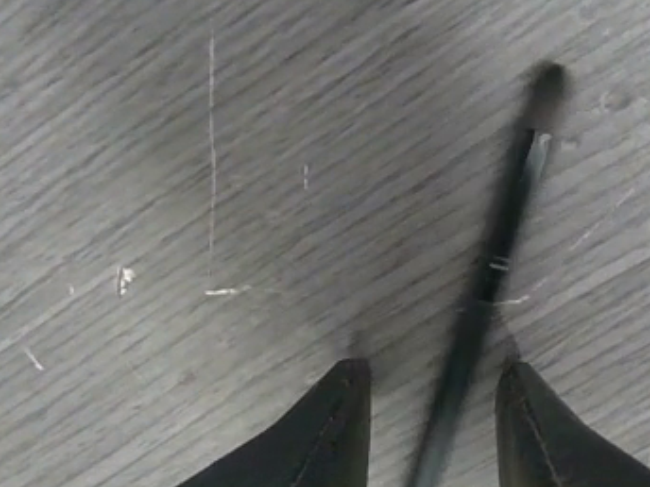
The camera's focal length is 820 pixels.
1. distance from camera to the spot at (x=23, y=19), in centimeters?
~13.8cm.
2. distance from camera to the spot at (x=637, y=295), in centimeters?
~13.6cm.
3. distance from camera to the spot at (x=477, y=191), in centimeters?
~13.5cm.
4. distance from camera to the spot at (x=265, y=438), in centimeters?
~10.5cm.
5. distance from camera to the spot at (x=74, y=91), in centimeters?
~14.1cm.
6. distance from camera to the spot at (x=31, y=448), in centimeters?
~16.7cm.
